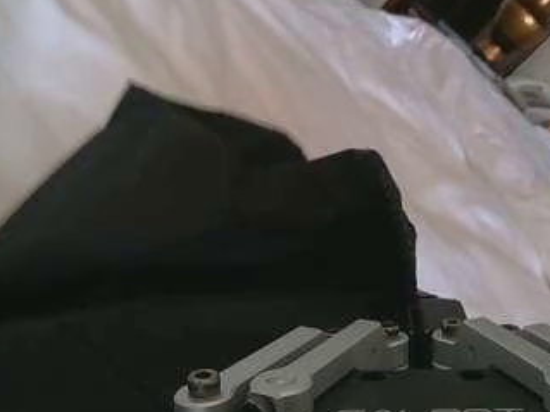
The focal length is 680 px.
> please estimate depth for point x=47, y=123
Answer in millimeters.
~432 millimetres.
> Which sits further from the lens, point x=406, y=168 or point x=490, y=68?
Point x=490, y=68.
> camera to point x=326, y=97 longer than camera to point x=543, y=173? Yes or no?
No.
> Calculate the distance from point x=62, y=69 to point x=47, y=123. Answer in millimeters.
~58 millimetres.
> Depth of point x=54, y=162 from the viewer? Answer in millimeters.
~416 millimetres.
